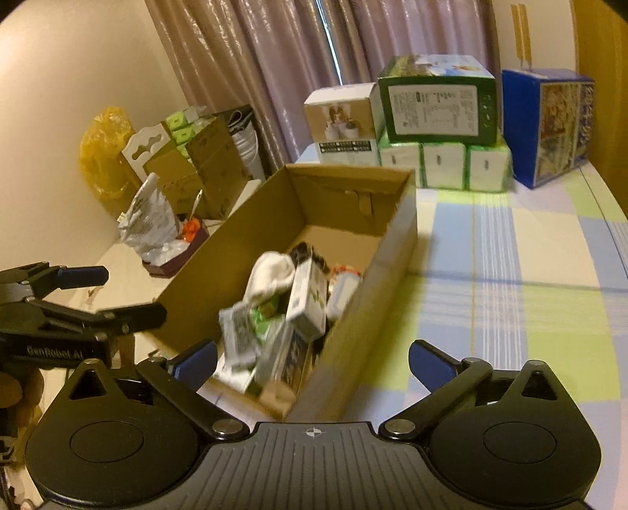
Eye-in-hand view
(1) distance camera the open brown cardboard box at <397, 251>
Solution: Looks like 332 mm.
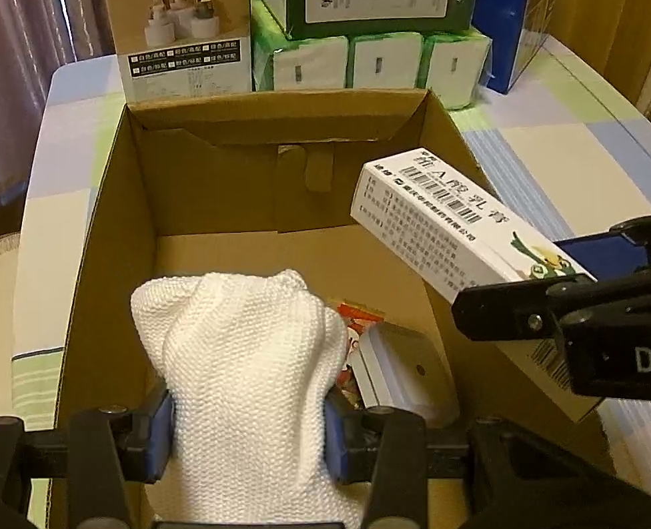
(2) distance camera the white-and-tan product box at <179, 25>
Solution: Looks like 413 mm.
